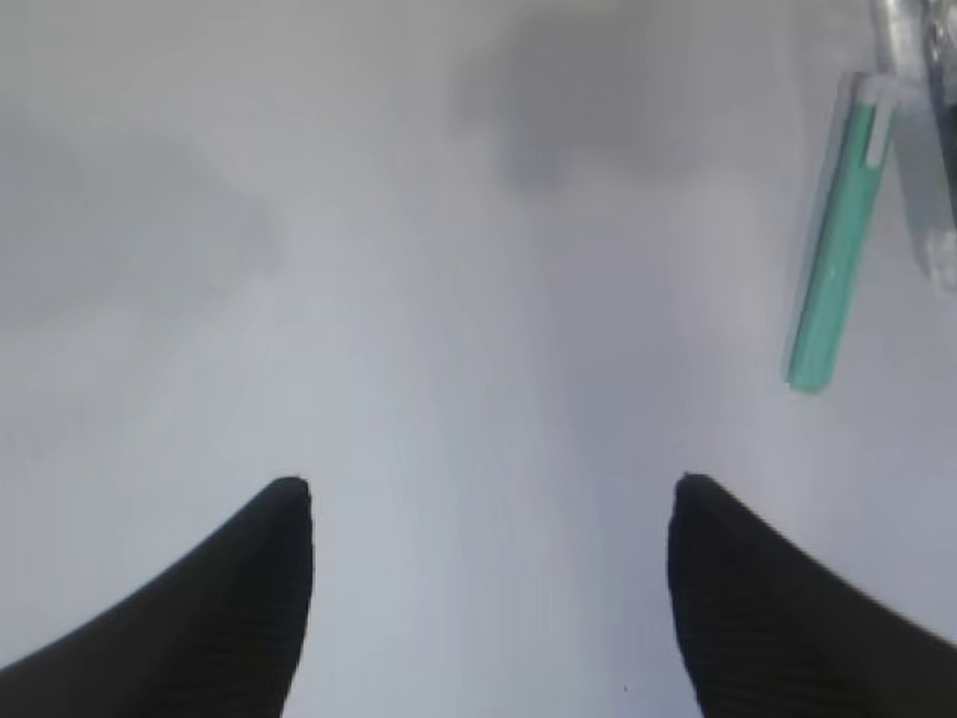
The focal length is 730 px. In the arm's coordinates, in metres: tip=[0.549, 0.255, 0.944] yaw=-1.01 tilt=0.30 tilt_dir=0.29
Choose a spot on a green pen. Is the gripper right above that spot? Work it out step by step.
Green pen: pixel (865, 145)
Where the gripper would land: (450, 389)
Offset right in the picture: about 0.157 m
Offset up in the picture: about 0.095 m
Picture right, in the arm's axes = (cos(yaw), sin(yaw)) = (cos(-1.01), sin(-1.01)) = (0.532, -0.847)
Picture up, in the arm's axes = (-sin(yaw), cos(yaw)) = (0.847, 0.532)
Move = offset right * picture right + offset up * picture up = 0.157 * (0.532, -0.847) + 0.095 * (0.847, 0.532) = (0.164, -0.082) m
New position = tip + move = (0.549, 0.255) + (0.164, -0.082) = (0.713, 0.173) m
Distance to move = sqrt(0.164^2 + (-0.082)^2) = 0.183 m
Lined up (within 0.02 m)? 0.183 >= 0.02, so no
